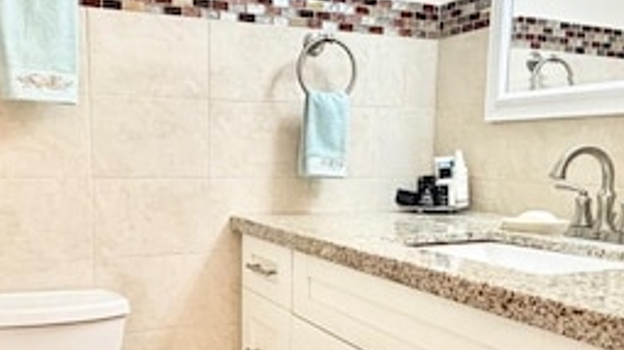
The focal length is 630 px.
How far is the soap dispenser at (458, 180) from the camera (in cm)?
173.2
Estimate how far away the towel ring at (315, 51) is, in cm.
171.2
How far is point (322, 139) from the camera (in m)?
1.65
